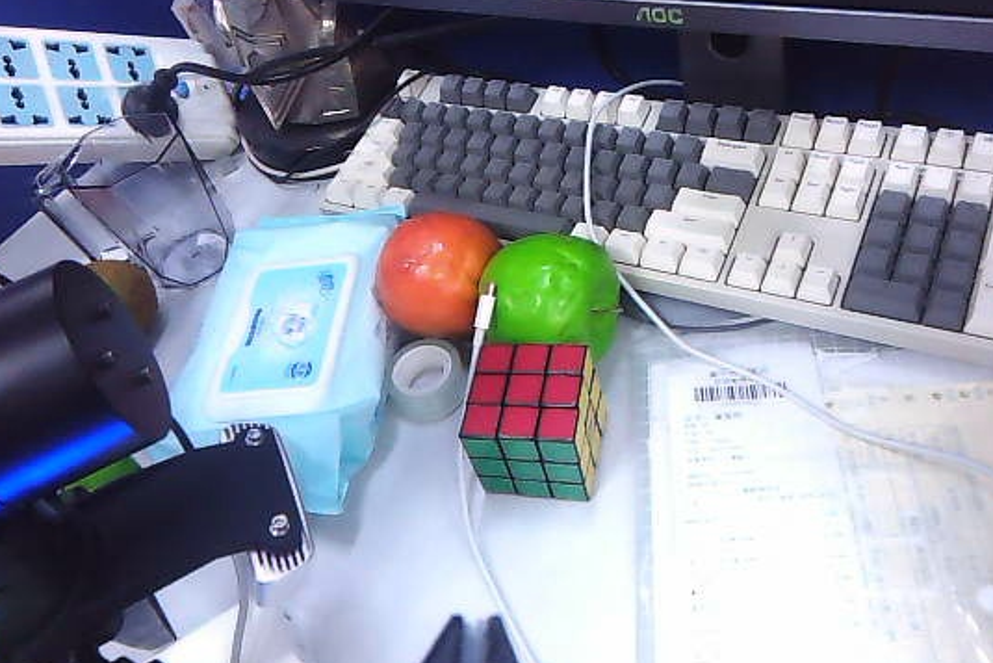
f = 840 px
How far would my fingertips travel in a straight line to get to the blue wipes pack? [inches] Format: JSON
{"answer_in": 16.4}
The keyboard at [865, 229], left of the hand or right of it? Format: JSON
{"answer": "right"}
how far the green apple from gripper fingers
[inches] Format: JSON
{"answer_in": 13.7}
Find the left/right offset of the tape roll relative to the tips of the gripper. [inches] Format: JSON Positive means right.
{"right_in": -2.8}
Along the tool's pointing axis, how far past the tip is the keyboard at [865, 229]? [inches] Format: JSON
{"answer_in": 14.0}
